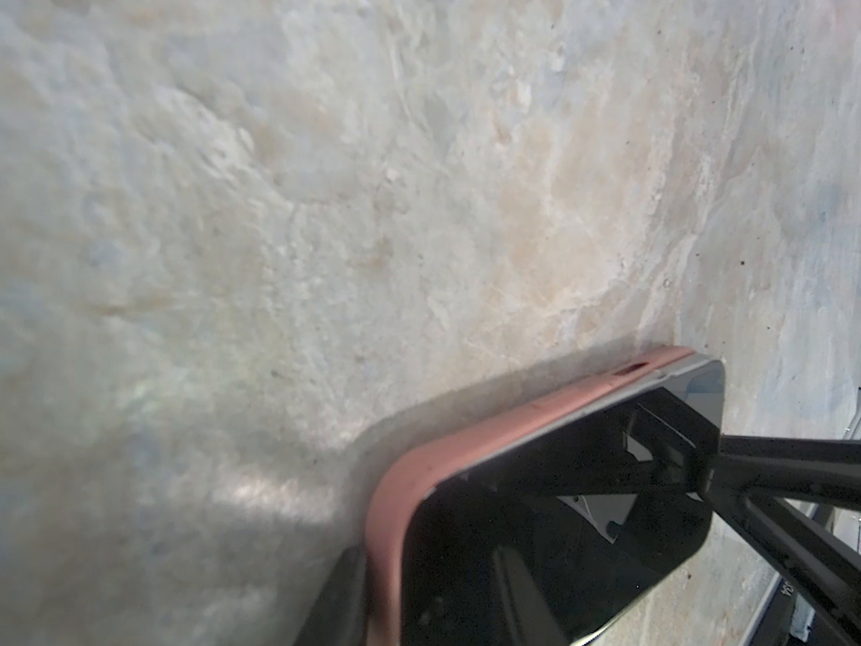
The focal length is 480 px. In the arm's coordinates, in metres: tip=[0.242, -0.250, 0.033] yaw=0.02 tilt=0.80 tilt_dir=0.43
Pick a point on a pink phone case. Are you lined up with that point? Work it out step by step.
Pink phone case: at (431, 462)
Where the gripper would land if lowered straight down: (421, 570)
Gap right in the image ≈ 0.006 m
Gap up in the image ≈ 0.017 m
Image right, in the arm's axes = (cos(yaw), sin(yaw)) = (cos(0.02), sin(0.02)) = (1.000, 0.020)
Image up, in the arm's axes = (-sin(yaw), cos(yaw)) = (-0.020, 1.000)
Move = gap right × image right + gap up × image up = 0.006 × (1.000, 0.020) + 0.017 × (-0.020, 1.000) = (0.006, 0.017) m
Target = tip + move = (0.242, -0.250) + (0.006, 0.017) = (0.248, -0.233) m
Distance to move = √(0.006² + 0.017²) = 0.018 m
Lined up (within 0.02 m)? 0.018 < 0.02, so yes
